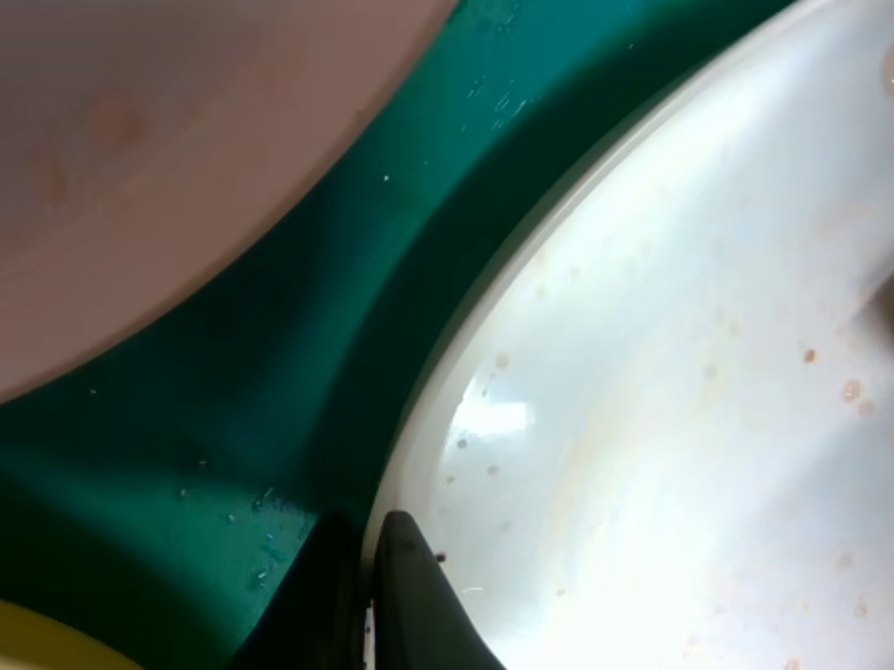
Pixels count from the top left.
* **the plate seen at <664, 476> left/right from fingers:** 50 millimeters to the right
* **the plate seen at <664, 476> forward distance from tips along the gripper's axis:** 14 millimeters
